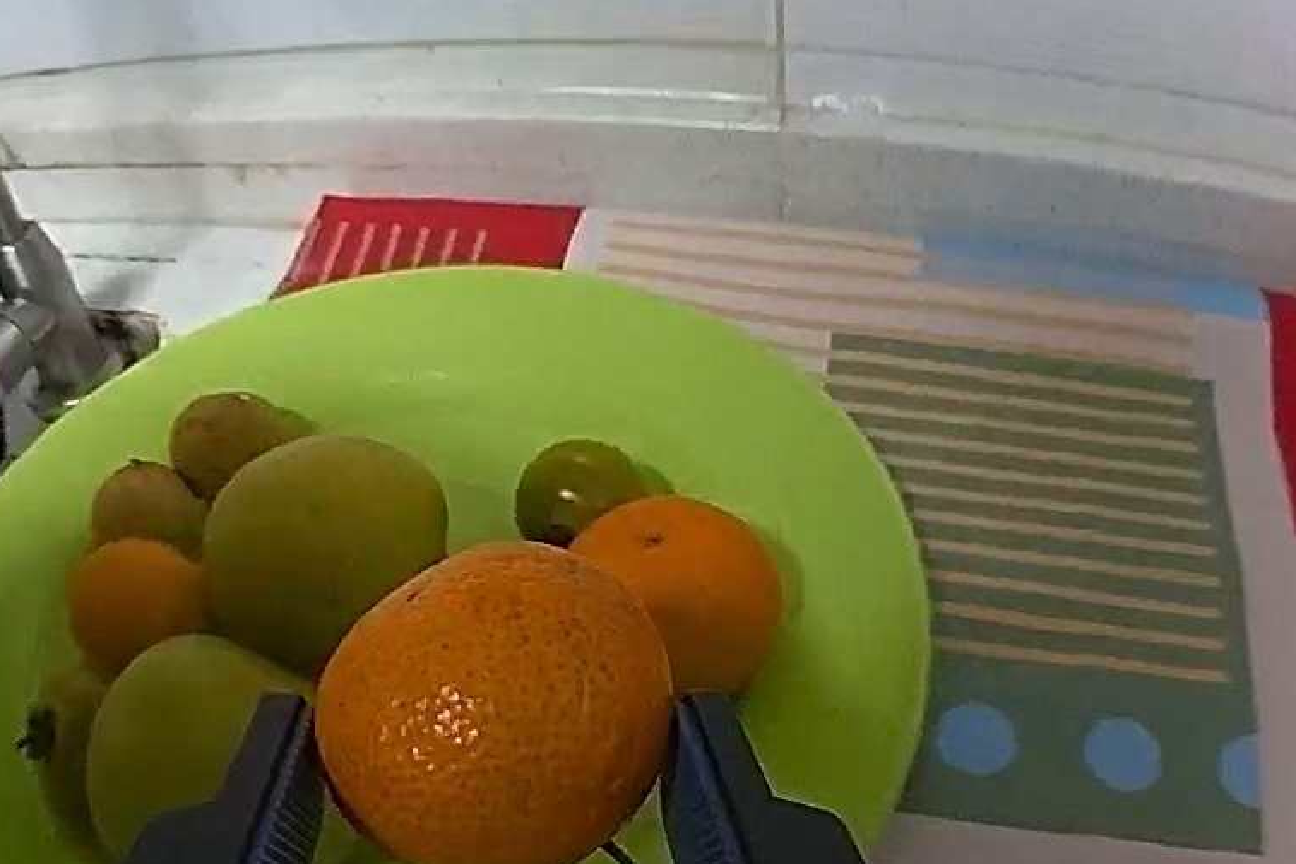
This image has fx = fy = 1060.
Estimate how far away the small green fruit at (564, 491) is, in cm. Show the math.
Physical span: about 2.6 cm
Endpoints: (516, 521), (626, 454)
Span in the image = sqrt((626 - 516)^2 + (521 - 454)^2) = 129 px
Depth = focal length * physical span / span in the image = 1060 * 2.6 / 129 = 21.4 cm
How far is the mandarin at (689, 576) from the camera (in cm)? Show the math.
Physical span: about 3.8 cm
Endpoints: (635, 501), (759, 671)
Span in the image = sqrt((759 - 635)^2 + (671 - 501)^2) = 210 px
Depth = focal length * physical span / span in the image = 1060 * 3.8 / 210 = 19.2 cm
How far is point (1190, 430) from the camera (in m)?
0.226
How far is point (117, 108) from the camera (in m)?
0.370
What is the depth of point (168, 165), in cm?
37.0
